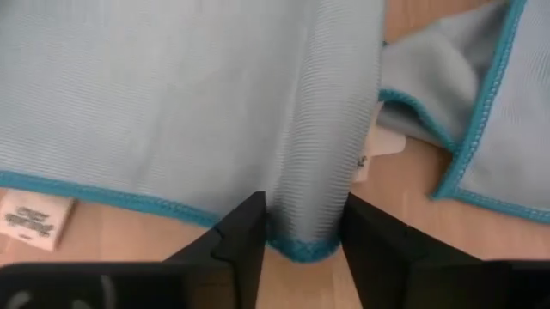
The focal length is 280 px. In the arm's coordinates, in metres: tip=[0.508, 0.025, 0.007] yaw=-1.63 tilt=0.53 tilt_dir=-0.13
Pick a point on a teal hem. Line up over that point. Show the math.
Teal hem: pixel (302, 251)
Spot straight below the gripper: (303, 205)
Gap right in the picture ≈ -0.002 m
Gap up in the picture ≈ -0.016 m
Picture right, in the arm's axes = (cos(yaw), sin(yaw)) = (cos(-1.63), sin(-1.63)) = (-0.059, -0.998)
Picture up, in the arm's axes = (-sin(yaw), cos(yaw)) = (0.998, -0.059)
Move = gap right * picture right + gap up * picture up = -0.002 * (-0.059, -0.998) + (-0.016) * (0.998, -0.059) = (-0.016, 0.003) m
Target = tip + move = (0.508, 0.025) + (-0.016, 0.003) = (0.492, 0.028) m
Distance to move = sqrt((-0.016)^2 + 0.003^2) = 0.016 m
Already lined up (within 0.02 m)? 0.016 < 0.02, so yes
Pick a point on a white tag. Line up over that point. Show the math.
White tag: pixel (33, 211)
Spot straight below the gripper: (303, 205)
Gap right in the picture ≈ -0.113 m
Gap up in the picture ≈ -0.003 m
Picture right, in the arm's axes = (cos(yaw), sin(yaw)) = (cos(-1.63), sin(-1.63)) = (-0.059, -0.998)
Picture up, in the arm's axes = (-sin(yaw), cos(yaw)) = (0.998, -0.059)
Move = gap right * picture right + gap up * picture up = -0.113 * (-0.059, -0.998) + (-0.003) * (0.998, -0.059) = (0.004, 0.113) m
Target = tip + move = (0.508, 0.025) + (0.004, 0.113) = (0.512, 0.138) m
Distance to move = sqrt(0.004^2 + 0.113^2) = 0.113 m
Already lined up (within 0.02 m)? 0.113 >= 0.02, so no
